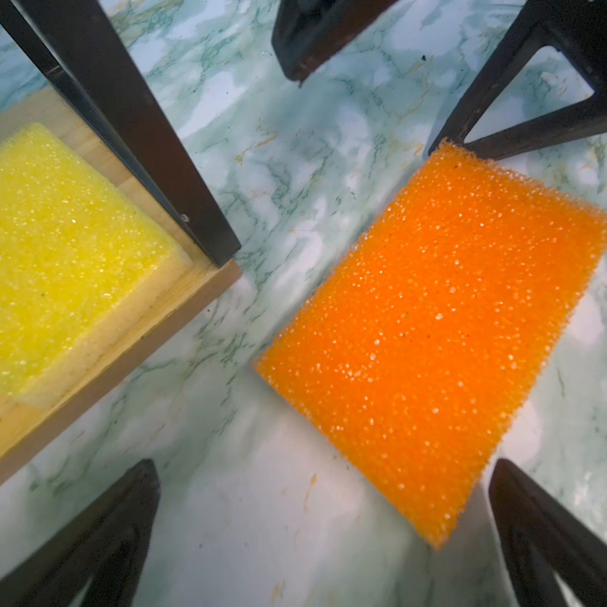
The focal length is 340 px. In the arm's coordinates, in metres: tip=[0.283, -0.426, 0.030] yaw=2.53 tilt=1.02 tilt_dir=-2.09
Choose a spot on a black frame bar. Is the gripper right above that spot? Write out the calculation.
Black frame bar: pixel (62, 32)
Going straight down, the gripper lands at: (326, 482)
Error right in the picture ~ -0.039 m
Error up in the picture ~ 0.066 m
Picture right, in the arm's axes = (cos(yaw), sin(yaw)) = (cos(2.53), sin(2.53)) = (-0.819, 0.574)
Picture up, in the arm's axes = (-sin(yaw), cos(yaw)) = (-0.574, -0.819)
Move = error right * picture right + error up * picture up = -0.039 * (-0.819, 0.574) + 0.066 * (-0.574, -0.819) = (-0.006, -0.076) m
Goal = tip + move = (0.283, -0.426) + (-0.006, -0.076) = (0.277, -0.502) m
Length of the move = sqrt((-0.006)**2 + (-0.076)**2) = 0.076 m
Lined up (within 0.02 m)? 0.076 >= 0.02, so no
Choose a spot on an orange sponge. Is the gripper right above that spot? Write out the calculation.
Orange sponge: pixel (406, 359)
Going straight down, the gripper lands at: (326, 482)
Error right in the picture ~ 0.027 m
Error up in the picture ~ 0.030 m
Picture right, in the arm's axes = (cos(yaw), sin(yaw)) = (cos(2.53), sin(2.53)) = (-0.819, 0.574)
Picture up, in the arm's axes = (-sin(yaw), cos(yaw)) = (-0.574, -0.819)
Move = error right * picture right + error up * picture up = 0.027 * (-0.819, 0.574) + 0.030 * (-0.574, -0.819) = (-0.039, -0.009) m
Goal = tip + move = (0.283, -0.426) + (-0.039, -0.009) = (0.244, -0.435) m
Length of the move = sqrt((-0.039)**2 + (-0.009)**2) = 0.040 m
Lined up (within 0.02 m)? 0.040 >= 0.02, so no
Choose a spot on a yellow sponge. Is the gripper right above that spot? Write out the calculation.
Yellow sponge: pixel (45, 258)
Going straight down, the gripper lands at: (326, 482)
Error right in the picture ~ -0.099 m
Error up in the picture ~ 0.066 m
Picture right, in the arm's axes = (cos(yaw), sin(yaw)) = (cos(2.53), sin(2.53)) = (-0.819, 0.574)
Picture up, in the arm's axes = (-sin(yaw), cos(yaw)) = (-0.574, -0.819)
Move = error right * picture right + error up * picture up = -0.099 * (-0.819, 0.574) + 0.066 * (-0.574, -0.819) = (0.043, -0.111) m
Goal = tip + move = (0.283, -0.426) + (0.043, -0.111) = (0.326, -0.537) m
Length of the move = sqrt(0.043**2 + (-0.111)**2) = 0.119 m
Lined up (within 0.02 m)? 0.119 >= 0.02, so no
